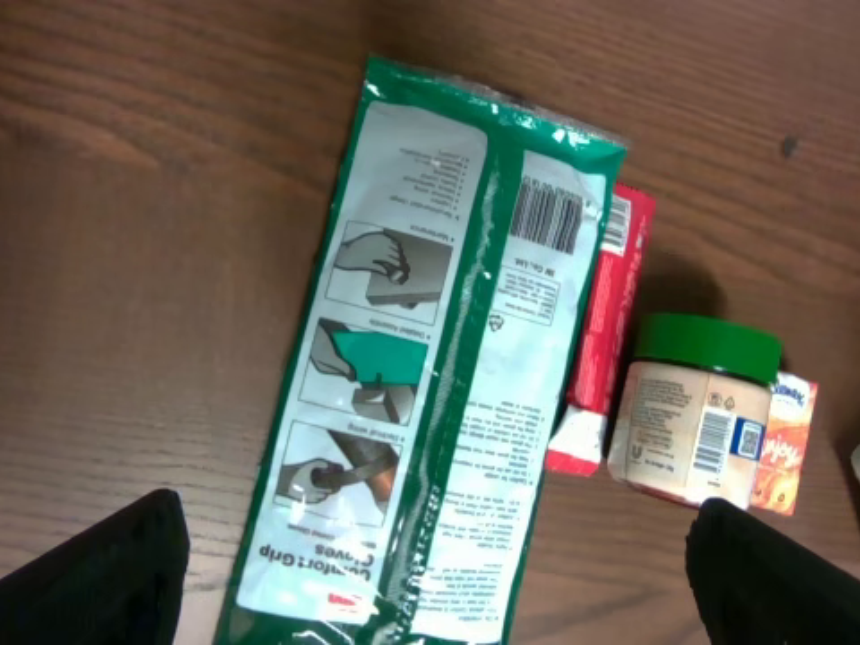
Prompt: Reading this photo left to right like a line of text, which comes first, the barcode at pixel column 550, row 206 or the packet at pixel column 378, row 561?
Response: The packet.

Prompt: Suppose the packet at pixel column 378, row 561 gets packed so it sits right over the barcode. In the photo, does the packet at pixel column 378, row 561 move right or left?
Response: Right.

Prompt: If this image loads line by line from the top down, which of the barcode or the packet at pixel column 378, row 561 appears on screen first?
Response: The barcode.

